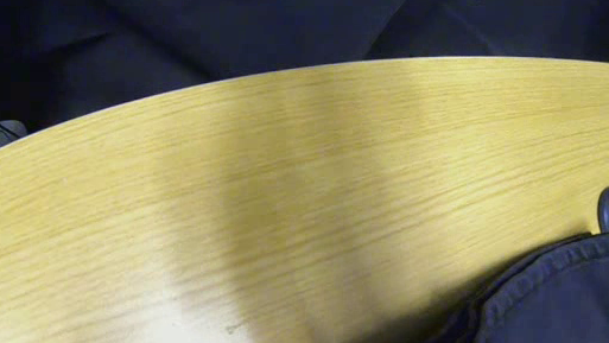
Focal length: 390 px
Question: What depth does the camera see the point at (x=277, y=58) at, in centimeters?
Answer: That's 68.5 cm.

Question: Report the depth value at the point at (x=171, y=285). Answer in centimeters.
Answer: About 14.7 cm.

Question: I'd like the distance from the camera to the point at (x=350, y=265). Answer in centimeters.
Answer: Looks like 16.2 cm.

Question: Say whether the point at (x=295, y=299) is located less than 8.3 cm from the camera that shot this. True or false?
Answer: False

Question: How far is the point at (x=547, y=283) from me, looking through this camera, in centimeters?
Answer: Roughly 15.5 cm from the viewpoint.

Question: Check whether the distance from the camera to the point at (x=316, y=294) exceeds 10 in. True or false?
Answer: False

